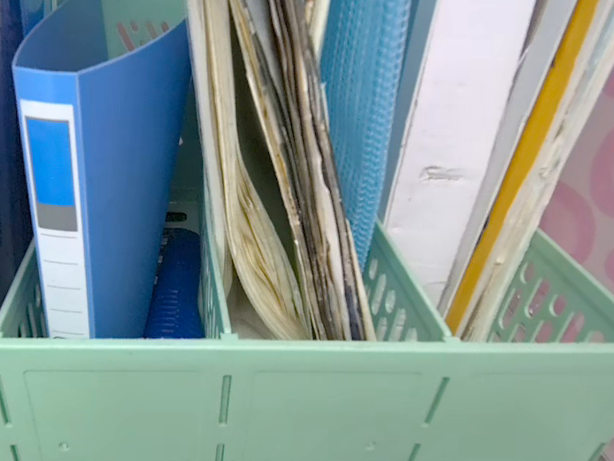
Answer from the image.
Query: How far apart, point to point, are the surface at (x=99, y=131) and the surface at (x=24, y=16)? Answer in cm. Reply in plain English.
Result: Straight line: 7.1 cm.
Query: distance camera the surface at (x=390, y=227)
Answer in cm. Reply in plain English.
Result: Depth: 25.4 cm.
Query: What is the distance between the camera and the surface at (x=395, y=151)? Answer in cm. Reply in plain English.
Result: It's roughly 23.6 cm from the lens.
